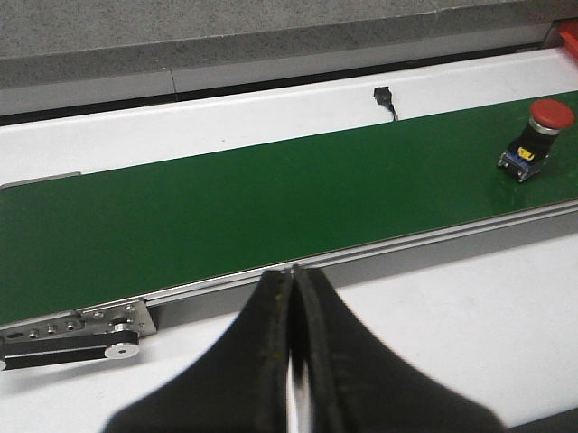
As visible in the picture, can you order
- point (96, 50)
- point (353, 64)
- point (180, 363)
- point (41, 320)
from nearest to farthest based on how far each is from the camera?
1. point (41, 320)
2. point (180, 363)
3. point (96, 50)
4. point (353, 64)

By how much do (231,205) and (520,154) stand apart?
0.280 metres

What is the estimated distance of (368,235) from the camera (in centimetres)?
40.1

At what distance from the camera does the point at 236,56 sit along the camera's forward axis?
588 mm

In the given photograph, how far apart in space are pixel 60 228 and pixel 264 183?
0.190m

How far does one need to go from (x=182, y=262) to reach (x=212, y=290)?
35 millimetres

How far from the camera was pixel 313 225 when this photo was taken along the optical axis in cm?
40.9

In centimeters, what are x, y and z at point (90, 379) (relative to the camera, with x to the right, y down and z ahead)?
(-17.2, 15.8, 38.6)

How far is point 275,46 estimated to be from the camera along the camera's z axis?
58.8cm

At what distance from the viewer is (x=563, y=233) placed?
1.605 feet

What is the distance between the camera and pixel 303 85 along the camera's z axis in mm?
652

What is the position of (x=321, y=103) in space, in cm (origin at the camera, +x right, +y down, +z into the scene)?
(4.4, -13.2, 62.8)

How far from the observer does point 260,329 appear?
0.085m

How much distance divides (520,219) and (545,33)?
1.425ft

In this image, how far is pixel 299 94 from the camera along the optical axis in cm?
63.9

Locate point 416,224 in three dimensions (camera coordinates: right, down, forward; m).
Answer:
(0.117, 0.025, 0.409)

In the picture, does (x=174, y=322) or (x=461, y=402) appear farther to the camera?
(x=174, y=322)

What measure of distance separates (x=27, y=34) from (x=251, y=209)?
0.380m

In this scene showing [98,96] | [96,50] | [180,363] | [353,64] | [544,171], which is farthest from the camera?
[353,64]

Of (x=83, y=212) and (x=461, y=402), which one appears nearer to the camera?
(x=461, y=402)

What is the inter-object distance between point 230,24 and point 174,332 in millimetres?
385

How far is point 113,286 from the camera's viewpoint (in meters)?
0.367

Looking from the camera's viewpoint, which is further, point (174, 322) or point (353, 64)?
point (353, 64)
